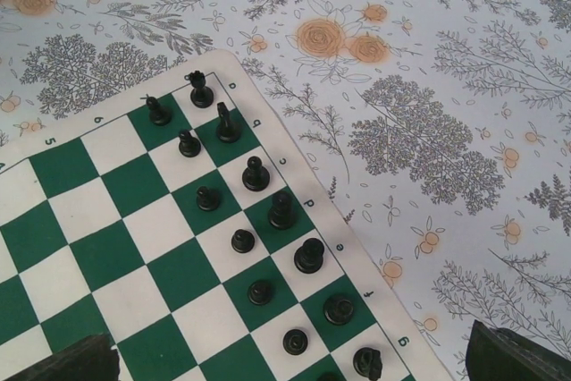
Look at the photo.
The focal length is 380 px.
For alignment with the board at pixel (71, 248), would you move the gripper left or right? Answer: left
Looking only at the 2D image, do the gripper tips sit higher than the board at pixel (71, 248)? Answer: no
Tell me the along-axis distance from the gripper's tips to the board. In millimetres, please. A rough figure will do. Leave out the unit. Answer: 147
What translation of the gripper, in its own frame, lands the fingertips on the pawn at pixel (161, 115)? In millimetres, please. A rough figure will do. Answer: left: 104, up: 19, forward: 211
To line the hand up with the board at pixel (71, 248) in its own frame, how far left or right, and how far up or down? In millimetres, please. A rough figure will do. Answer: left: 154, down: 56
